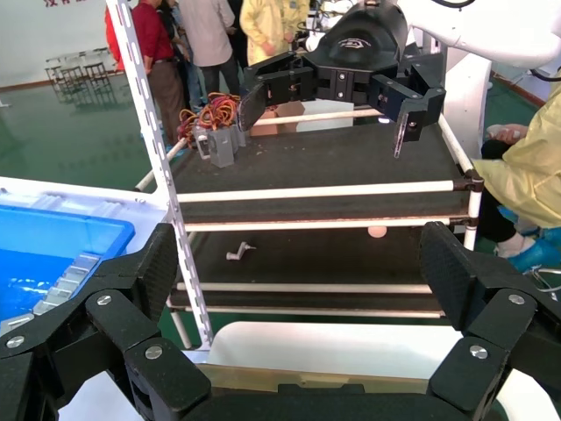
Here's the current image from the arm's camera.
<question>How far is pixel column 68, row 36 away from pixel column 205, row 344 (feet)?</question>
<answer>~18.6 feet</answer>
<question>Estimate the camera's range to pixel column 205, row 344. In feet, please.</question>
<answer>Around 2.8 feet.</answer>
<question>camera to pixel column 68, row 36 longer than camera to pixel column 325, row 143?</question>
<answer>yes</answer>
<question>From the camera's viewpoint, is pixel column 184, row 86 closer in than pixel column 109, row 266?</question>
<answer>no</answer>
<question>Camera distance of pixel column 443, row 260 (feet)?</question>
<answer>About 0.5 feet.</answer>
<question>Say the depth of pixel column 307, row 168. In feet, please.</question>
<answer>Depth: 4.4 feet.</answer>
